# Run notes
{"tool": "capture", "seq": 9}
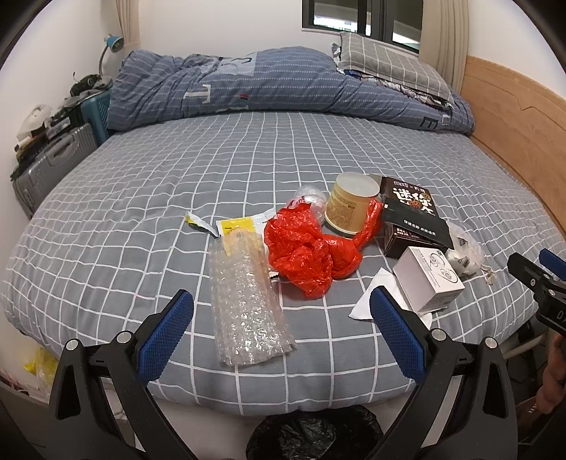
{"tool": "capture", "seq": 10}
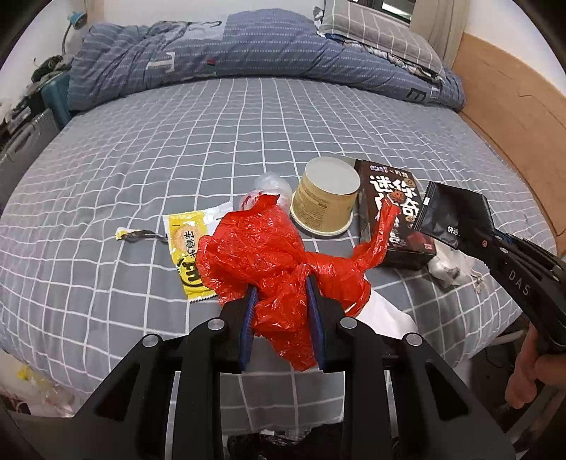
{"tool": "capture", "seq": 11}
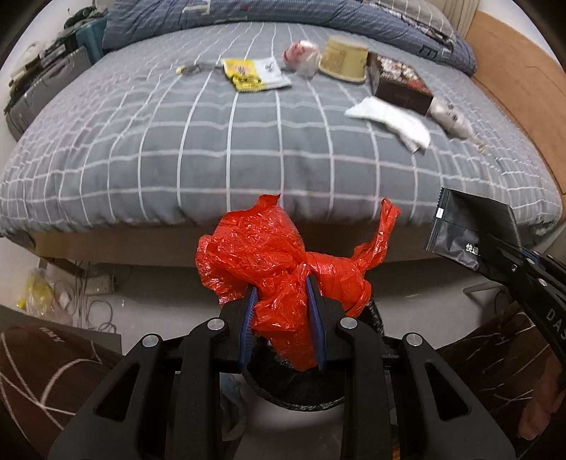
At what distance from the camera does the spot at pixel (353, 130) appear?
19.9 cm.
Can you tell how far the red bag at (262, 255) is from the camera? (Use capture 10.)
11.1 cm.
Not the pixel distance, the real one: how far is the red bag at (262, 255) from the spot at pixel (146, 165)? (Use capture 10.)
34.0 cm.
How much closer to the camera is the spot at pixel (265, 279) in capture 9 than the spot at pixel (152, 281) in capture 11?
38.4 cm.
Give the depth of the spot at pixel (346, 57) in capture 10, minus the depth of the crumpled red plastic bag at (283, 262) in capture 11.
49.7 cm.
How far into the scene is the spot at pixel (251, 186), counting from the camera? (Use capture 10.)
30.5 cm.
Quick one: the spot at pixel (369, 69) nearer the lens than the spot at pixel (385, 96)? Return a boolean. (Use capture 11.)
False
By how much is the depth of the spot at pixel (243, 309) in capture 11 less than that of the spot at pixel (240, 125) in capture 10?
33.6 cm.
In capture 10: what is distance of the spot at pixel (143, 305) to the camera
18.6 cm.
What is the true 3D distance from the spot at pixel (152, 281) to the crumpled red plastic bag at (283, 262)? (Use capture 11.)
67.9 cm.
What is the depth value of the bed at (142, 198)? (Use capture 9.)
37.0 cm.
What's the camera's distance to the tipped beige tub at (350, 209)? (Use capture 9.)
28.5 cm.
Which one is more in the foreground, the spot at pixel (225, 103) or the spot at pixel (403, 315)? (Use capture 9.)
The spot at pixel (403, 315).
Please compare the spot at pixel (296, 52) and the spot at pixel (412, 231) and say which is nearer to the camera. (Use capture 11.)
The spot at pixel (296, 52).
